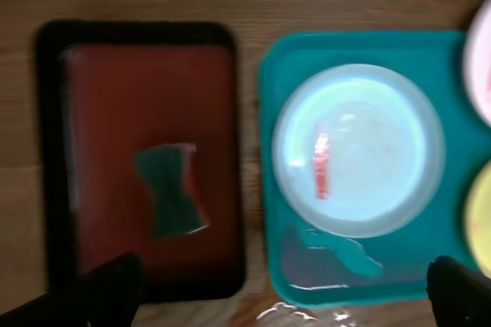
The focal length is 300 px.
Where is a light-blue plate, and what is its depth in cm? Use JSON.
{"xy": [359, 149], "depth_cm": 34.0}
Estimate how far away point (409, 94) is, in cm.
33.3
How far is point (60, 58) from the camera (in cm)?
29.8
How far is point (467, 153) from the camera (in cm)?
35.7
